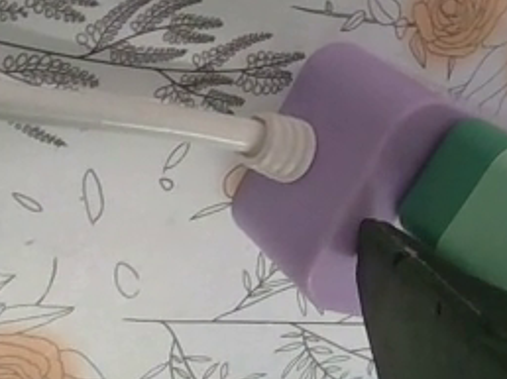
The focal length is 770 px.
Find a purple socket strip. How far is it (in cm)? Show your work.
Location: (354, 163)
Opposite edges: (285, 271), (397, 68)
Size in pixels = √((397 − 285)² + (271 − 68)²) = 232 px
Real size ≈ 4.8 cm
Distance = focal length × real size ÷ size in pixels = 770 × 4.8 ÷ 232 = 15.9 cm
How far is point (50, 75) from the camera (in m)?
0.14
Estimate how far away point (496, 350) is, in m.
0.09
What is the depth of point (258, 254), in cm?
18.6
